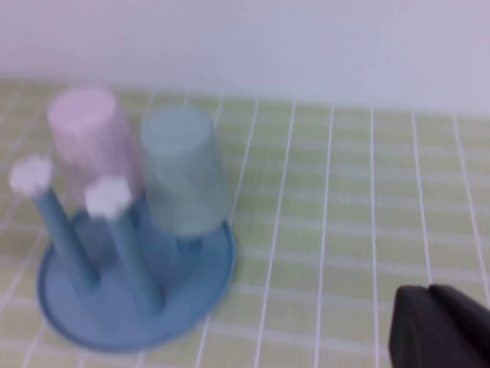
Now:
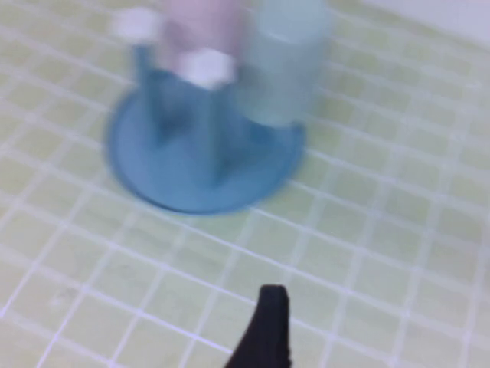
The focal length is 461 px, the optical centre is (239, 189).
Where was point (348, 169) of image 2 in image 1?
[285, 256]
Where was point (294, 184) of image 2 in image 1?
[237, 284]
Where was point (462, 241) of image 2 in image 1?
hidden
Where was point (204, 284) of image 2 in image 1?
out of view
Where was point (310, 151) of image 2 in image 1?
[245, 248]
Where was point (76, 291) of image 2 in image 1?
out of view
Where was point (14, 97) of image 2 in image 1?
out of view
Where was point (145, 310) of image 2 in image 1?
out of view
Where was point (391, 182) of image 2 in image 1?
[327, 258]
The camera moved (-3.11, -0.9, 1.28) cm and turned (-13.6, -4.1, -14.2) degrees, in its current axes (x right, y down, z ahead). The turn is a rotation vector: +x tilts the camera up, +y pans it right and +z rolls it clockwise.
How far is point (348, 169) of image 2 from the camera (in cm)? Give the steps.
Match in image 1: (285, 256)
Lens distortion: small
With the camera's turn undone = (285, 256) rotated by (13.6, 4.1, 14.2) degrees = (313, 161)
Disparity in x = 313 - 348 = -35 px
Pixels from centre = 313 - 239 = 74 px
Depth = (focal length * move right - pixels from centre * move ahead) / disparity = (461 * (-3.11) - 74 * 1.28) / (-35) = (-1433.71 - 94.72) / (-35) = -1528.43 / (-35) = 43.7 cm
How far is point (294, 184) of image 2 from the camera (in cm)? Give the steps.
Match in image 1: (237, 284)
Lens distortion: small
With the camera's turn undone = (237, 284) rotated by (13.6, 4.1, 14.2) degrees = (260, 175)
Disparity in x = 260 - 294 = -34 px
Pixels from centre = 260 - 239 = 21 px
Depth = (focal length * move right - pixels from centre * move ahead) / disparity = (461 * (-3.11) - 21 * 1.28) / (-34) = (-1433.71 - 26.88) / (-34) = -1460.59 / (-34) = 43.0 cm
